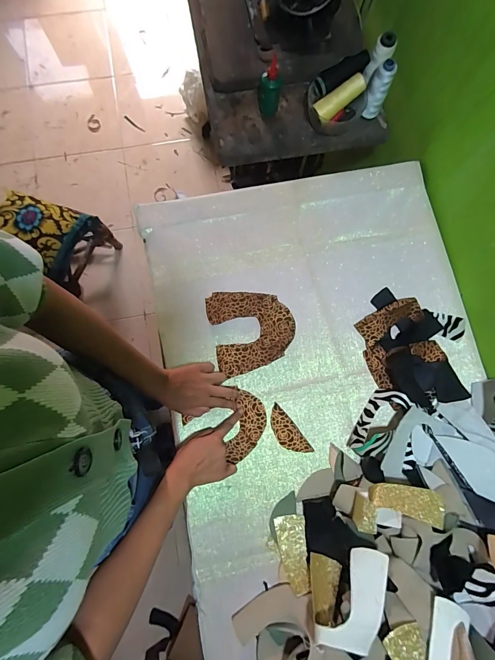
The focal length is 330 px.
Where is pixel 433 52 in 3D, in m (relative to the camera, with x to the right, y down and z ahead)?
(0.356, -0.531, 0.639)

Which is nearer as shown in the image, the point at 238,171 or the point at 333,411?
the point at 333,411

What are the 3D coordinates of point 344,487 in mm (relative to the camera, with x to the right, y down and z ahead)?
(166, 269, 570)

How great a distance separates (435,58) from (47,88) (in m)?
1.773

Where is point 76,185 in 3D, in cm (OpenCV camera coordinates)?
(-77.6, -65.6, 151.7)

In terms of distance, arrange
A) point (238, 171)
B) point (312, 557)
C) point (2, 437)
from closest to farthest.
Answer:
point (2, 437) → point (312, 557) → point (238, 171)

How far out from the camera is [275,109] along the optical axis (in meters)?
0.750

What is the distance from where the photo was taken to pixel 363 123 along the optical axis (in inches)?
28.70

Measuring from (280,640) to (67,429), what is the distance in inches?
21.48

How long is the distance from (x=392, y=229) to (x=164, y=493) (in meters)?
0.652

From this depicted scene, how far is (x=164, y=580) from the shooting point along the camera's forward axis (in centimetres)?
122.1

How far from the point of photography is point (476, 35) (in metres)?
0.544

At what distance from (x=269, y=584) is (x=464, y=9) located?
101.8 centimetres

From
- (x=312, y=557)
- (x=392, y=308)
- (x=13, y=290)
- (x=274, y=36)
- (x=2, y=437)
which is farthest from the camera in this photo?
(x=274, y=36)

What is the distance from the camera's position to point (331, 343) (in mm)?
655

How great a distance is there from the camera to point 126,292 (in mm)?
1432

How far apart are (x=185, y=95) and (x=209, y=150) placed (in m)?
0.243

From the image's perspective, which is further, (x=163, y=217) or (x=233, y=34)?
(x=233, y=34)

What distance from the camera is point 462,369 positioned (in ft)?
2.110

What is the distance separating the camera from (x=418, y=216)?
2.303 feet

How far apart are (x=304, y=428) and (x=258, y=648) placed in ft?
1.170

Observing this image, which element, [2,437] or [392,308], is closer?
[2,437]

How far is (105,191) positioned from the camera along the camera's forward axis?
1.532 meters
